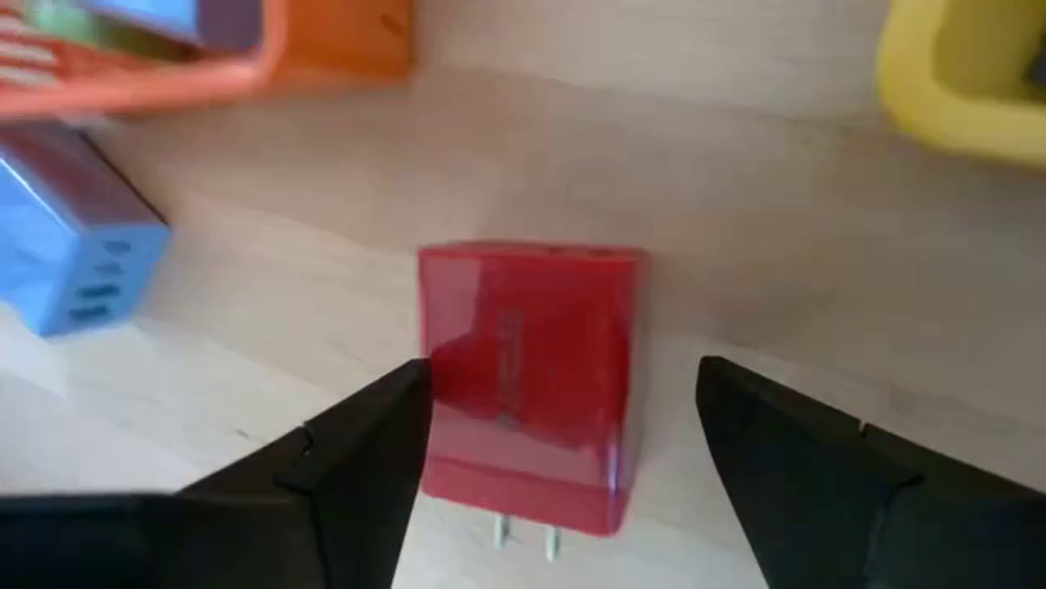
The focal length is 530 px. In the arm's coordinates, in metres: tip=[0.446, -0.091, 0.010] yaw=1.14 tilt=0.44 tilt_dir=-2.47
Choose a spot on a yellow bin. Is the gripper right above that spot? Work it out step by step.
Yellow bin: pixel (960, 43)
Where the gripper would land: (571, 381)
Error right in the picture: about 0.051 m
Error up in the picture: about 0.053 m
Picture right, in the arm's axes = (cos(yaw), sin(yaw)) = (cos(1.14), sin(1.14)) = (0.418, 0.909)
Picture up, in the arm's axes = (-sin(yaw), cos(yaw)) = (-0.909, 0.418)
Move = error right * picture right + error up * picture up = 0.051 * (0.418, 0.909) + 0.053 * (-0.909, 0.418) = (-0.027, 0.069) m
Goal = tip + move = (0.446, -0.091) + (-0.027, 0.069) = (0.419, -0.022) m
Distance to move = sqrt((-0.027)^2 + 0.069^2) = 0.074 m
Lined up (within 0.02 m)? 0.074 >= 0.02, so no
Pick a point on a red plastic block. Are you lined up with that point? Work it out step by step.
Red plastic block: pixel (528, 303)
Where the gripper would land: (571, 381)
Error right in the picture: about -0.006 m
Error up in the picture: about 0.018 m
Picture right, in the arm's axes = (cos(yaw), sin(yaw)) = (cos(1.14), sin(1.14)) = (0.418, 0.909)
Picture up, in the arm's axes = (-sin(yaw), cos(yaw)) = (-0.909, 0.418)
Move = error right * picture right + error up * picture up = -0.006 * (0.418, 0.909) + 0.018 * (-0.909, 0.418) = (-0.019, 0.002) m
Goal = tip + move = (0.446, -0.091) + (-0.019, 0.002) = (0.427, -0.089) m
Distance to move = sqrt((-0.019)^2 + 0.002^2) = 0.019 m
Lined up (within 0.02 m)? 0.019 < 0.02, so yes
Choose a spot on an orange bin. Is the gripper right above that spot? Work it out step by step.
Orange bin: pixel (335, 41)
Where the gripper would land: (571, 381)
Error right in the picture: about -0.036 m
Error up in the picture: about 0.065 m
Picture right, in the arm's axes = (cos(yaw), sin(yaw)) = (cos(1.14), sin(1.14)) = (0.418, 0.909)
Picture up, in the arm's axes = (-sin(yaw), cos(yaw)) = (-0.909, 0.418)
Move = error right * picture right + error up * picture up = -0.036 * (0.418, 0.909) + 0.065 * (-0.909, 0.418) = (-0.074, -0.006) m
Goal = tip + move = (0.446, -0.091) + (-0.074, -0.006) = (0.372, -0.097) m
Distance to move = sqrt((-0.074)^2 + (-0.006)^2) = 0.074 m
Lined up (within 0.02 m)? 0.074 >= 0.02, so no
